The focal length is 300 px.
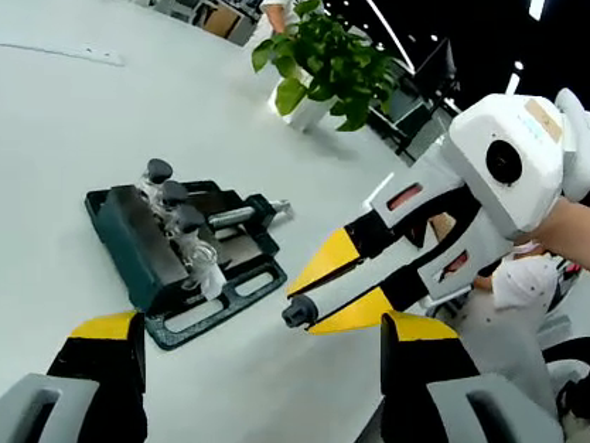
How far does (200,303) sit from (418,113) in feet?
6.028

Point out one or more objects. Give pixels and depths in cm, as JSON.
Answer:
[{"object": "stopper", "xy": [300, 310], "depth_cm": 16.0}]

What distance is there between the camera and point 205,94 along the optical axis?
0.505m

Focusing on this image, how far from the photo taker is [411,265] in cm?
16.2

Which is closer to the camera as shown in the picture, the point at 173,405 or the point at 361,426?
the point at 173,405

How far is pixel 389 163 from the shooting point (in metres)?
1.286

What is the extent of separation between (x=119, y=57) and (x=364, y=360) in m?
0.567

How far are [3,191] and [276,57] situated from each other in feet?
1.966

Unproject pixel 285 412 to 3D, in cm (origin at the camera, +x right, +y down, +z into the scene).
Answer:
(-0.3, 14.1, 18.9)

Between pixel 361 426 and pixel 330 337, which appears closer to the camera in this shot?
pixel 361 426

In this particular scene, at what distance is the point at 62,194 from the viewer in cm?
17.9

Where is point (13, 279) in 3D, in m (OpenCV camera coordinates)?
(-0.163, 0.041, 0.116)

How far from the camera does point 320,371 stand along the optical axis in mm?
239

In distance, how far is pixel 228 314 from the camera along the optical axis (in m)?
0.215

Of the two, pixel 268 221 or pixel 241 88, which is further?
pixel 241 88

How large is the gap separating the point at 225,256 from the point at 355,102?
545 mm

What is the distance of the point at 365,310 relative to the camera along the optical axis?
0.154 m

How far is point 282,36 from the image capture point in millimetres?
593
